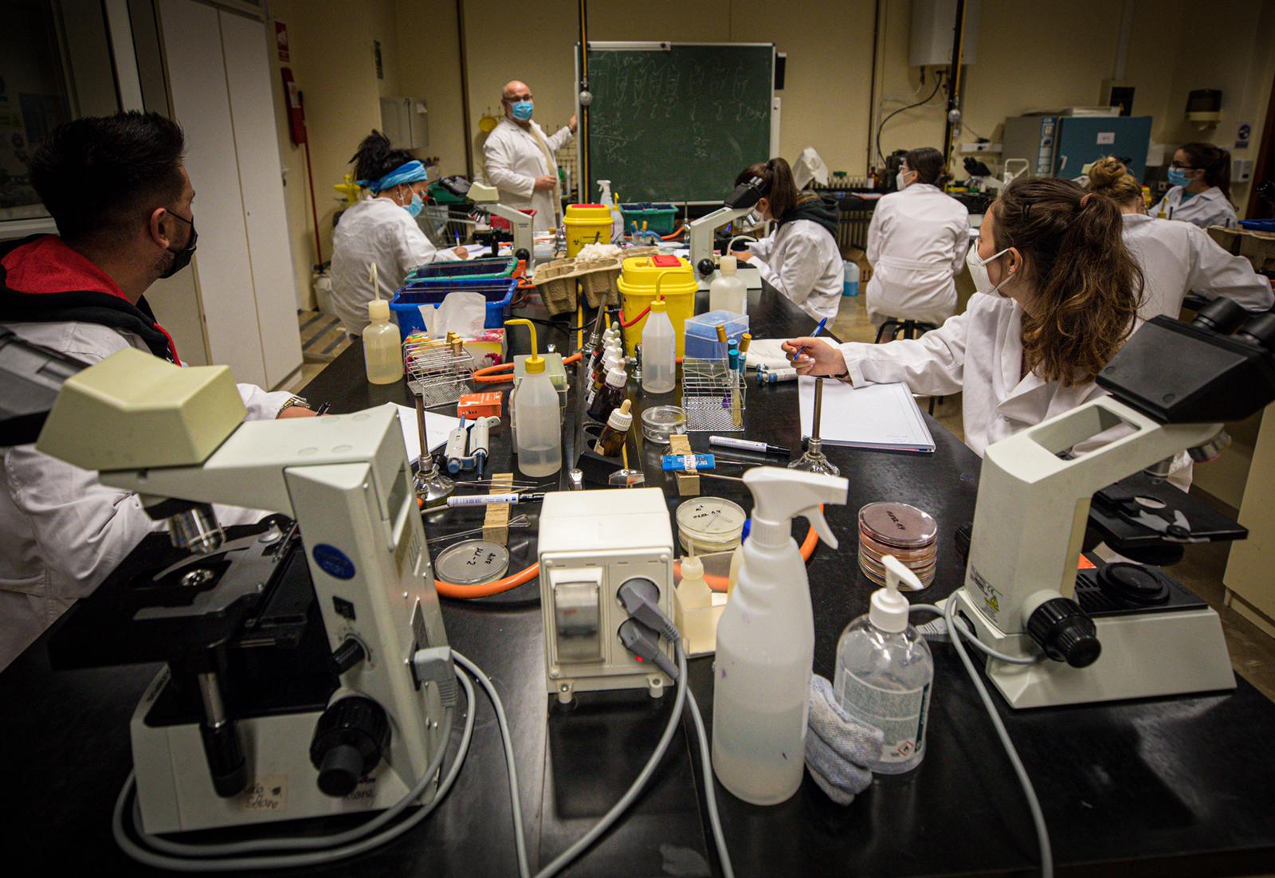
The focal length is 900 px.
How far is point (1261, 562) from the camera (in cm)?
174.6
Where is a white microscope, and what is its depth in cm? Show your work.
Position in the image: (253, 603)
Endpoints: (150, 354), (348, 809)
Apparent span = √((348 − 150)² + (809 − 354)²) = 496 px
True span ≈ 36.7 cm
Distance from the camera = focal length × true span / apparent span = 900 × 36.7 / 496 = 66.6 cm
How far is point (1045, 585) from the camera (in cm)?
76.6
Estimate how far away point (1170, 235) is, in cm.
198.2
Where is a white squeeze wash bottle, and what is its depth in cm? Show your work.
Position in the image: (769, 642)
Endpoints: (749, 801), (790, 469)
Apparent span = √((790 − 749)² + (801 − 469)²) = 335 px
True span ≈ 24.3 cm
Distance from the camera = focal length × true span / apparent span = 900 × 24.3 / 335 = 65.3 cm
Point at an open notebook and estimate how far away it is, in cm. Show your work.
Position in the image: (866, 417)
Endpoints: (801, 403), (928, 429)
Apparent span = √((928 − 801)² + (429 − 403)²) = 130 px
True span ≈ 20.4 cm
Distance from the camera = focal length × true span / apparent span = 900 × 20.4 / 130 = 141.2 cm
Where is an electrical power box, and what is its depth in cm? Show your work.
Position in the image: (596, 580)
Endpoints: (590, 690), (613, 488)
Apparent span = √((613 − 590)² + (690 − 488)²) = 203 px
True span ≈ 17.3 cm
Distance from the camera = focal length × true span / apparent span = 900 × 17.3 / 203 = 76.7 cm
